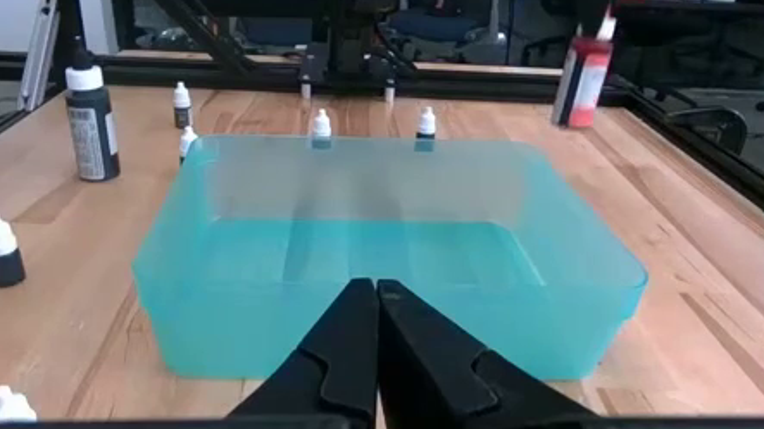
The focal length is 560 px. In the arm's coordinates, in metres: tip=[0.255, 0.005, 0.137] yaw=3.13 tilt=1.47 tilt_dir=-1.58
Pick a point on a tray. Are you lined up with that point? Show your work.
Tray: pixel (395, 254)
Spot straight below the gripper: below the picture
Offset right in the picture ~ 0.042 m
Offset up in the picture ~ 0.257 m
Picture right, in the arm's axes = (cos(yaw), sin(yaw)) = (cos(3.13), sin(3.13)) = (-1.000, 0.012)
Picture up, in the arm's axes = (-sin(yaw), cos(yaw)) = (-0.012, -1.000)
Move = offset right * picture right + offset up * picture up = 0.042 * (-1.000, 0.012) + 0.257 * (-0.012, -1.000) = (-0.045, -0.256) m
Target = tip + move = (0.255, 0.005) + (-0.045, -0.256) = (0.210, -0.251) m
Length of the move = sqrt((-0.045)**2 + (-0.256)**2) = 0.260 m
Lined up (within 0.02 m)? 0.260 >= 0.02, so no
